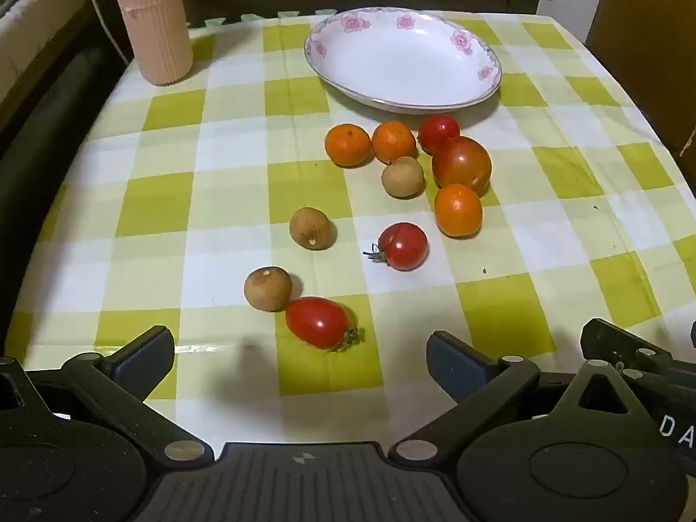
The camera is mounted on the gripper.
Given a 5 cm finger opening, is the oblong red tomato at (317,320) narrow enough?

yes

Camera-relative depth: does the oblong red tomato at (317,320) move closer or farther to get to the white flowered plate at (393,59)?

farther

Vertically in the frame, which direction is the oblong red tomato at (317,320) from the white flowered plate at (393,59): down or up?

down

